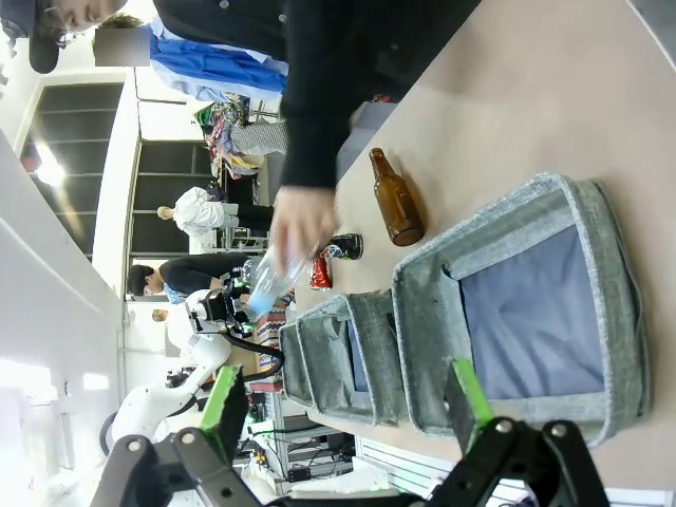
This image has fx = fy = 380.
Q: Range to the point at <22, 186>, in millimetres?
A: 2172 mm
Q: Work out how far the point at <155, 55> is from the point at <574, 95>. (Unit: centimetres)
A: 153.7 cm
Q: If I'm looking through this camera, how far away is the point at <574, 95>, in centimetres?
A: 30.6 cm
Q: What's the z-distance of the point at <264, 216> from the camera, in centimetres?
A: 485.5 cm
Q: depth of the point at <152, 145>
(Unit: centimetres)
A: 623.1 cm
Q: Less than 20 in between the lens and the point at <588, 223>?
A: yes
